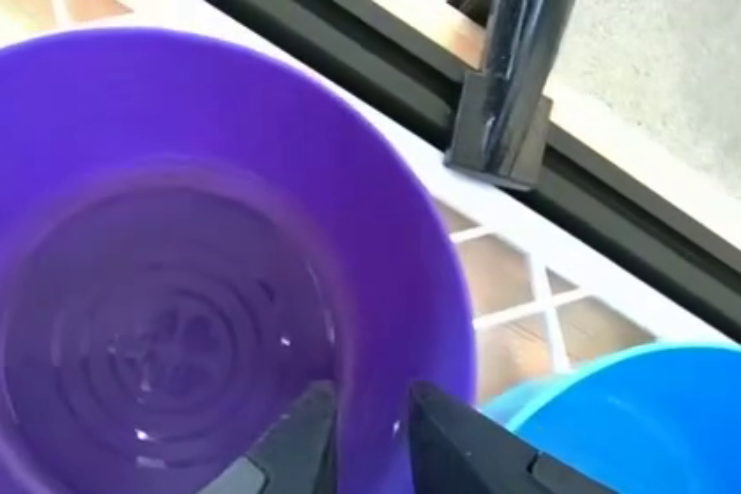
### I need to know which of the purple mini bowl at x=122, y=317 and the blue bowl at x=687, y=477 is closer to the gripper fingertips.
The purple mini bowl

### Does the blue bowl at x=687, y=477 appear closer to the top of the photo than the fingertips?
No

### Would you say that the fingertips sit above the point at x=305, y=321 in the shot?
No

